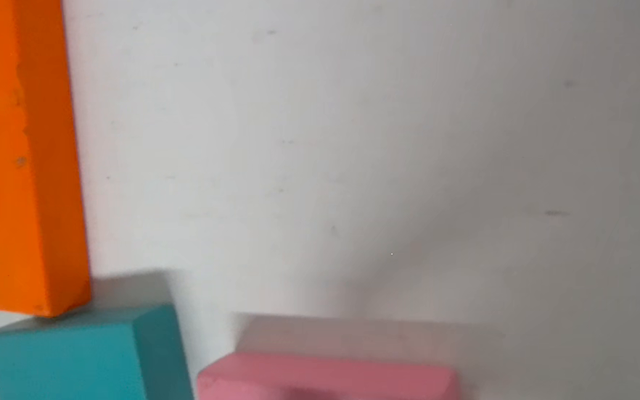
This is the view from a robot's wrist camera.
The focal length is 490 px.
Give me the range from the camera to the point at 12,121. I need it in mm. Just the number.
132
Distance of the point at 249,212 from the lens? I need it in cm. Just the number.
12.0
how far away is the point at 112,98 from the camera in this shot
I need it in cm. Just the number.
13.4
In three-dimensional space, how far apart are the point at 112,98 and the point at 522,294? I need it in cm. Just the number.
11.1
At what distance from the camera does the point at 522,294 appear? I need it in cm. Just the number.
9.6
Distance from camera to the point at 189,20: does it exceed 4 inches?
yes
